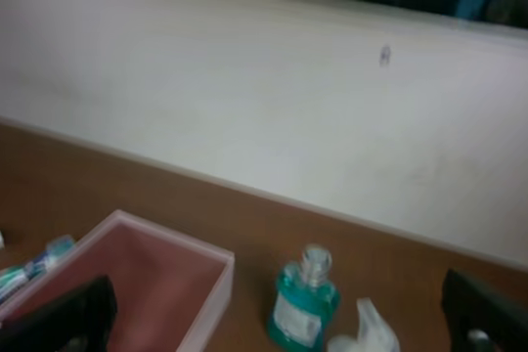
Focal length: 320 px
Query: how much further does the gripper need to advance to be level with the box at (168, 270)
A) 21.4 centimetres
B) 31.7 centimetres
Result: B
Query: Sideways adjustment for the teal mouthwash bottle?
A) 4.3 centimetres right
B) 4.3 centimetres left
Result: A
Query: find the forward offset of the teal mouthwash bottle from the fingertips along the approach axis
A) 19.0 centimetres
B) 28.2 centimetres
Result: A
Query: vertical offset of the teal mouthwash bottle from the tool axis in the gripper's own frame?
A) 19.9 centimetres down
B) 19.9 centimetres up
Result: A
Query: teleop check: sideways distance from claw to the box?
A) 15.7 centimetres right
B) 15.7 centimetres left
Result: B
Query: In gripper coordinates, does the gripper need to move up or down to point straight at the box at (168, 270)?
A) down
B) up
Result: A
